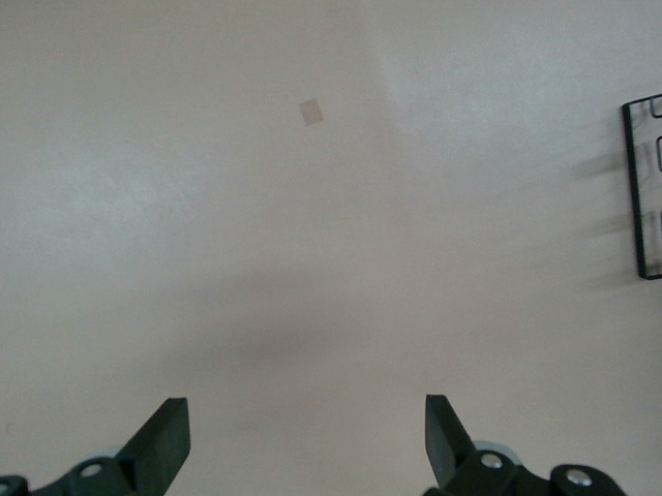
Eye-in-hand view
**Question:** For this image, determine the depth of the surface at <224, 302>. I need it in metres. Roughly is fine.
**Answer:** 0.57

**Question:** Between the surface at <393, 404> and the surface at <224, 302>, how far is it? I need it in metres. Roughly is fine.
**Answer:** 0.28

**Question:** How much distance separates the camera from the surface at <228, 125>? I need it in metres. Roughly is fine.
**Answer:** 0.53

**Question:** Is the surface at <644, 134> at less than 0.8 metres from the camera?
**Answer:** yes

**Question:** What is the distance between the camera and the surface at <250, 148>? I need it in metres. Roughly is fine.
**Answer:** 0.53

